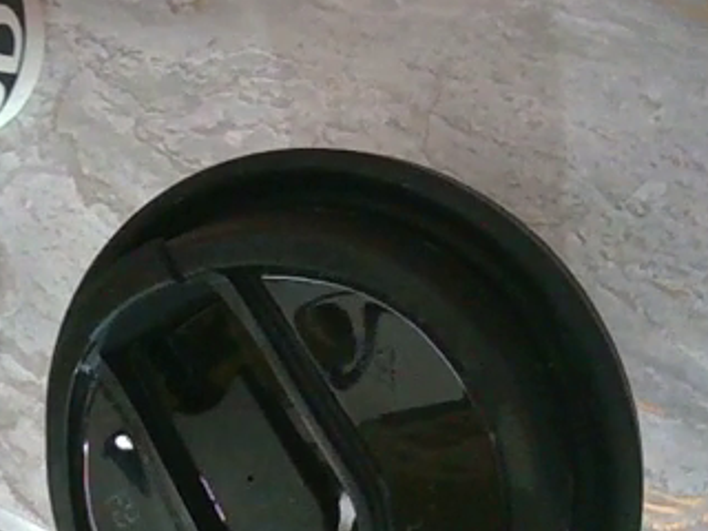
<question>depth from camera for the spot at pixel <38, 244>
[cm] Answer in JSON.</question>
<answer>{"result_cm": 26.3}</answer>
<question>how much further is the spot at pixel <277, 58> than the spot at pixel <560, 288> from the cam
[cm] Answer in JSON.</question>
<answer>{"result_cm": 12.6}</answer>
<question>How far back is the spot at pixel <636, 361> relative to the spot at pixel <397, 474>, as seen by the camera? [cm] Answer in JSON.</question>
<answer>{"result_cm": 11.1}</answer>
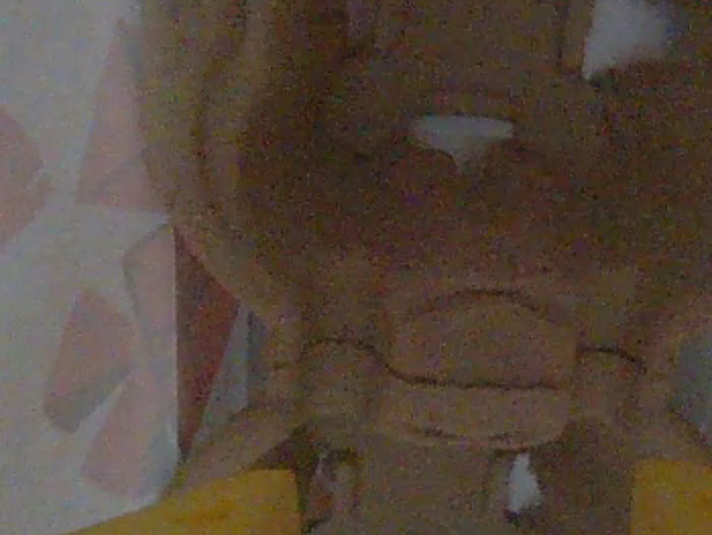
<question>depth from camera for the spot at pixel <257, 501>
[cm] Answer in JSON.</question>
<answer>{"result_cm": 8.5}</answer>
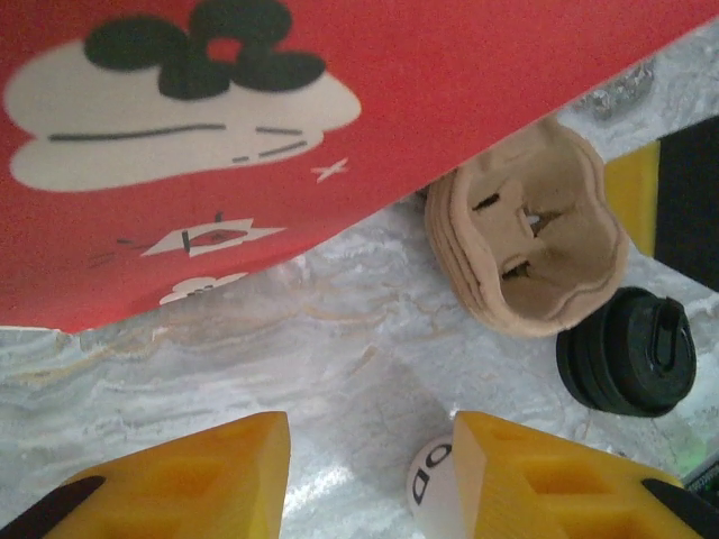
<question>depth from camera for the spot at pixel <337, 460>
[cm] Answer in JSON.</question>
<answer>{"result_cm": 26.2}</answer>
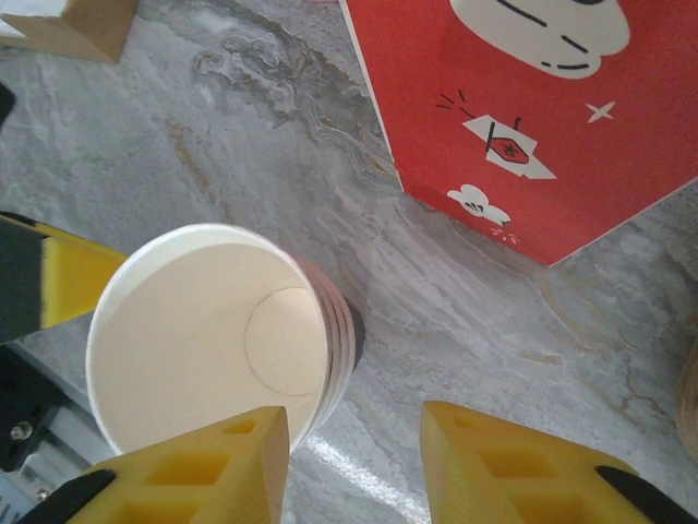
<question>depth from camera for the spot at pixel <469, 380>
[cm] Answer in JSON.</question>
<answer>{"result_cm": 27.4}</answer>
